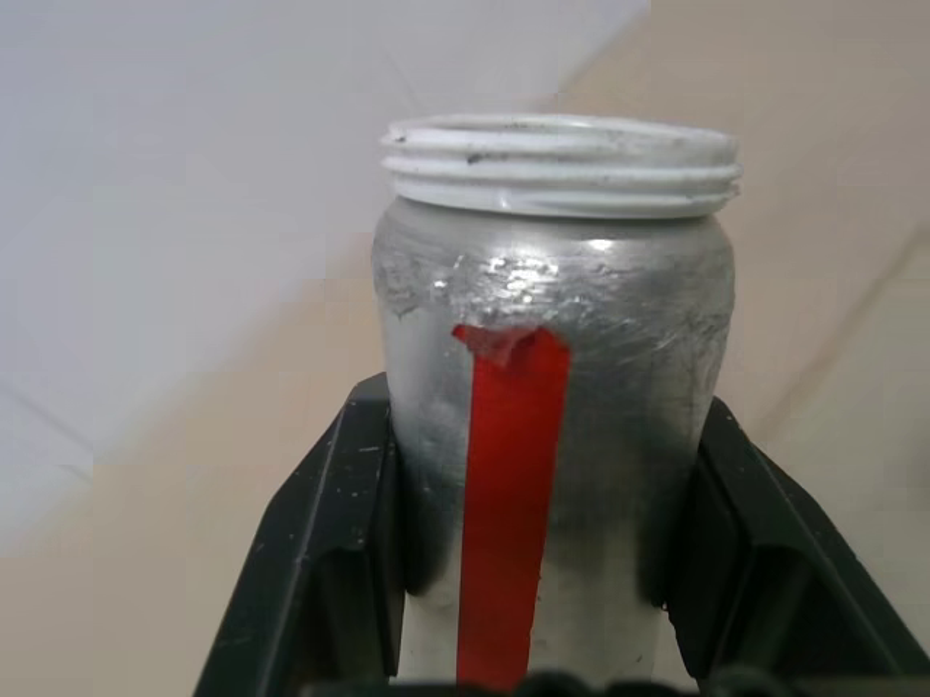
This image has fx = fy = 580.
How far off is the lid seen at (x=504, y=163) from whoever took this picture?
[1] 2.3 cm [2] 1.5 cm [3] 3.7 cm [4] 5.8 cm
4
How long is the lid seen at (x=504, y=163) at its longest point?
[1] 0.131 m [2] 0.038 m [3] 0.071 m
2
